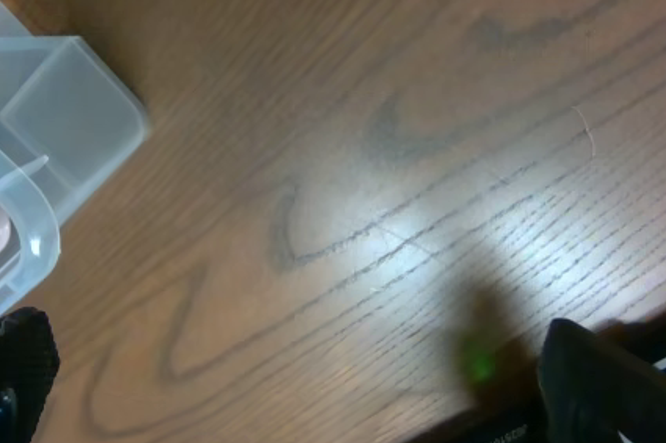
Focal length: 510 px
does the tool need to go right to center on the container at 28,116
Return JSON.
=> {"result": false}
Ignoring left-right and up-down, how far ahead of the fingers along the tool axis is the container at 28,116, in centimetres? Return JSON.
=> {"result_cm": 21.6}
